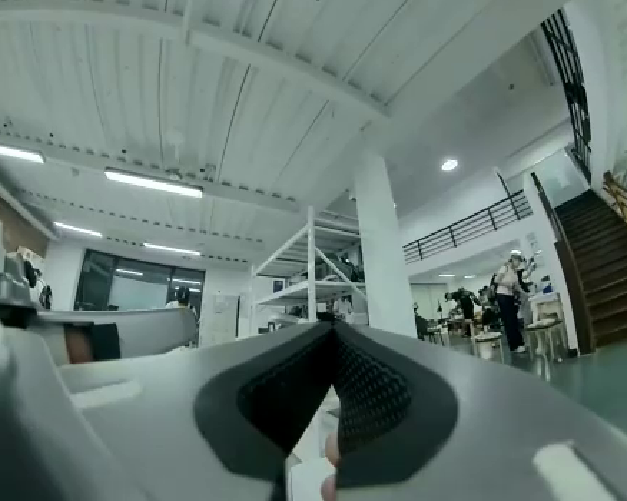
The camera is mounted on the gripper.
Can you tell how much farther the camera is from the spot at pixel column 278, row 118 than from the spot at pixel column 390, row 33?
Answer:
82 centimetres.
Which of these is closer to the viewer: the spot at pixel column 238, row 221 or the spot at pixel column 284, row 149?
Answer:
The spot at pixel column 284, row 149.
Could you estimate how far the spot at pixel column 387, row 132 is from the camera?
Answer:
171 centimetres.
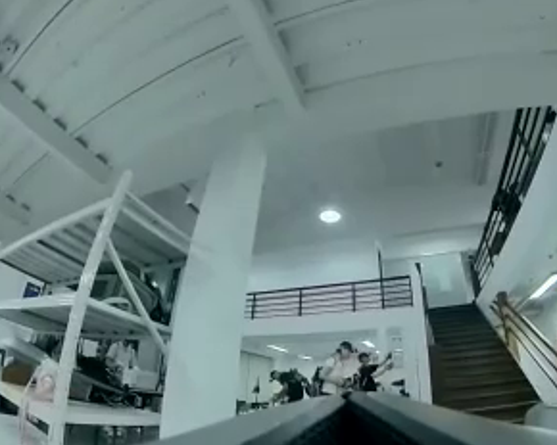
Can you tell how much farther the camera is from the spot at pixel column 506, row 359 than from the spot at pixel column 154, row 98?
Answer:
106 centimetres.
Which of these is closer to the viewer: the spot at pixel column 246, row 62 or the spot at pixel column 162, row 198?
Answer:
The spot at pixel column 246, row 62.
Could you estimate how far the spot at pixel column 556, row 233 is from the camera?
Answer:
250 centimetres.
